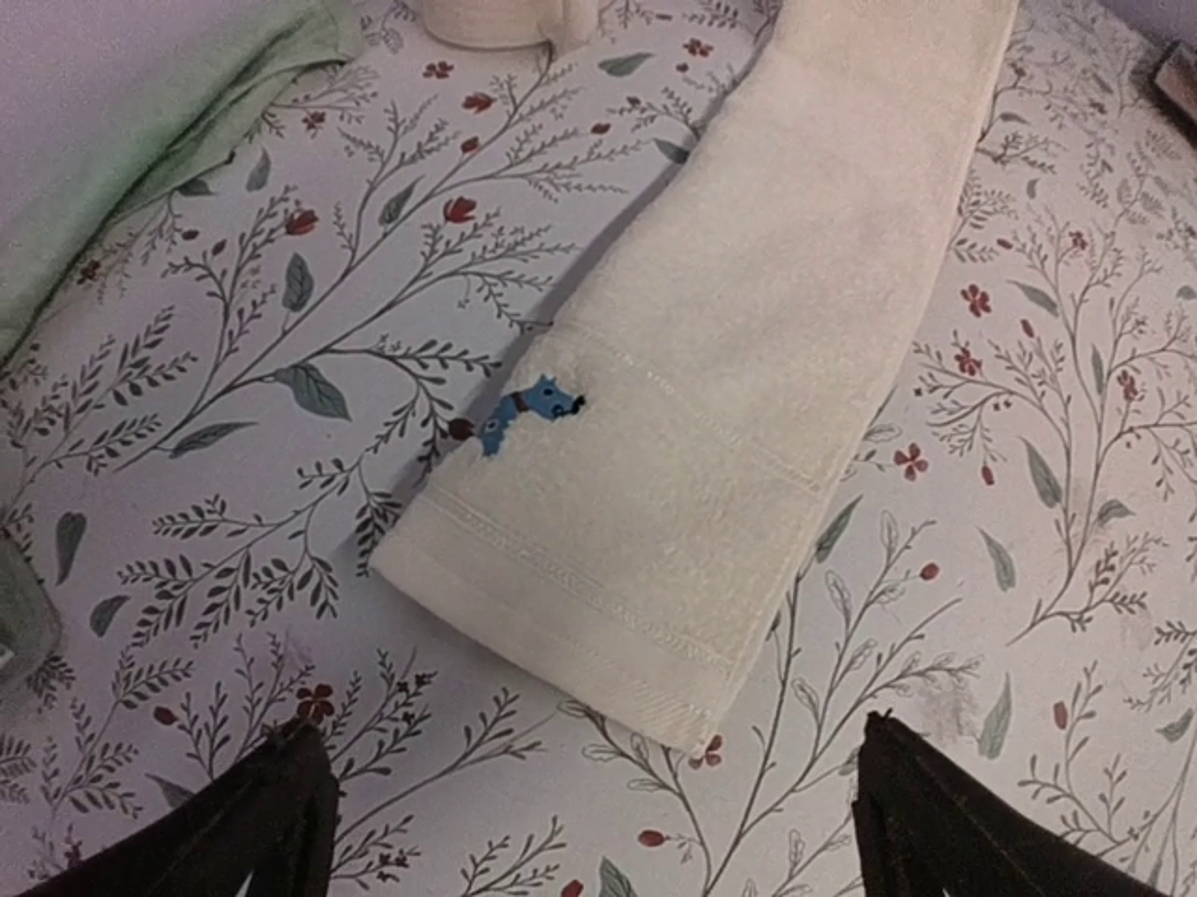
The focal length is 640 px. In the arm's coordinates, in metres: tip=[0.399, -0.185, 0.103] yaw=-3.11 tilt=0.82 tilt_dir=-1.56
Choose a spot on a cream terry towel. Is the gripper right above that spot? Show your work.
Cream terry towel: at (618, 537)
Going straight down, the gripper lands at: (591, 722)
Error right in the image: about 0.008 m
Error up in the image: about 0.058 m
Image right, in the arm's axes = (cos(yaw), sin(yaw)) = (cos(-3.11), sin(-3.11)) = (-1.000, -0.032)
Image up, in the arm's axes = (-sin(yaw), cos(yaw)) = (0.032, -1.000)
Move = error right * image right + error up * image up = 0.008 * (-1.000, -0.032) + 0.058 * (0.032, -1.000) = (-0.006, -0.058) m
New position = tip + move = (0.399, -0.185) + (-0.006, -0.058) = (0.393, -0.243) m
Distance to move = sqrt((-0.006)^2 + (-0.058)^2) = 0.058 m
Lined up (within 0.02 m)? 0.058 >= 0.02, so no
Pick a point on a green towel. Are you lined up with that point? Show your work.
Green towel: at (184, 120)
Going straight down, the gripper lands at: (591, 722)
Error right in the image: about -0.212 m
Error up in the image: about 0.263 m
Image right, in the arm's axes = (cos(yaw), sin(yaw)) = (cos(-3.11), sin(-3.11)) = (-1.000, -0.032)
Image up, in the arm's axes = (-sin(yaw), cos(yaw)) = (0.032, -1.000)
Move = error right * image right + error up * image up = -0.212 * (-1.000, -0.032) + 0.263 * (0.032, -1.000) = (0.220, -0.256) m
New position = tip + move = (0.399, -0.185) + (0.220, -0.256) = (0.619, -0.441) m
Distance to move = sqrt(0.220^2 + (-0.256)^2) = 0.338 m
Lined up (within 0.02 m)? 0.338 >= 0.02, so no
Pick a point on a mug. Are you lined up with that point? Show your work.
Mug: at (462, 23)
Going straight down, the gripper lands at: (591, 722)
Error right in the image: about -0.067 m
Error up in the image: about 0.321 m
Image right, in the arm's axes = (cos(yaw), sin(yaw)) = (cos(-3.11), sin(-3.11)) = (-1.000, -0.032)
Image up, in the arm's axes = (-sin(yaw), cos(yaw)) = (0.032, -1.000)
Move = error right * image right + error up * image up = -0.067 * (-1.000, -0.032) + 0.321 * (0.032, -1.000) = (0.077, -0.319) m
New position = tip + move = (0.399, -0.185) + (0.077, -0.319) = (0.476, -0.504) m
Distance to move = sqrt(0.077^2 + (-0.319)^2) = 0.328 m
Lined up (within 0.02 m)? 0.328 >= 0.02, so no
